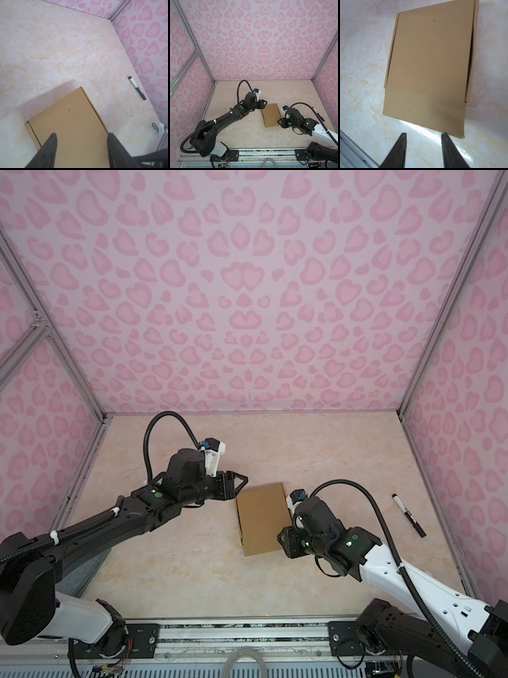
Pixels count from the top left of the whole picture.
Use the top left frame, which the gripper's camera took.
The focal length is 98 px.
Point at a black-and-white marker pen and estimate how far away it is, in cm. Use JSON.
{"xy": [137, 87], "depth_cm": 51.5}
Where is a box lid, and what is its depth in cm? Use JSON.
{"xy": [66, 116], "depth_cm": 22.1}
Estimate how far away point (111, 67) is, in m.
0.47
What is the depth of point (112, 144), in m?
0.08
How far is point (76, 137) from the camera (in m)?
0.22
